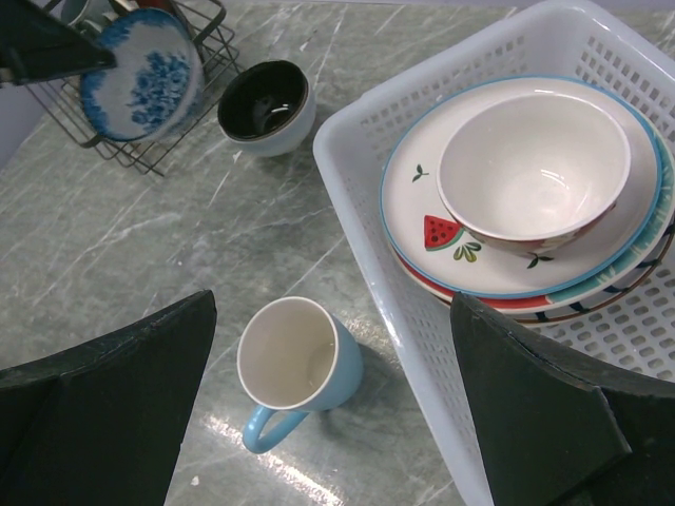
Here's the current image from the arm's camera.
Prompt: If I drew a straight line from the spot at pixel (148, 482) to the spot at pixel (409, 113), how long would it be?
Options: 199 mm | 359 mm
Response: 359 mm

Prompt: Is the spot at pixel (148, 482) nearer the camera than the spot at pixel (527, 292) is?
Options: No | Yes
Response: Yes

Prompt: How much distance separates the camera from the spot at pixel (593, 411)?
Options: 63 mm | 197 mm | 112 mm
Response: 63 mm

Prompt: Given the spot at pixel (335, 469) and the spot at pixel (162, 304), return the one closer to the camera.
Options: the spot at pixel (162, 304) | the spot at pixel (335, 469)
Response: the spot at pixel (335, 469)

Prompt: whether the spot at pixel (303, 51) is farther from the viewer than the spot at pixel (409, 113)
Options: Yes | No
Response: Yes

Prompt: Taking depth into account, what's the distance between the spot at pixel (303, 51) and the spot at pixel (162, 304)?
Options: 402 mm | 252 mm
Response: 402 mm

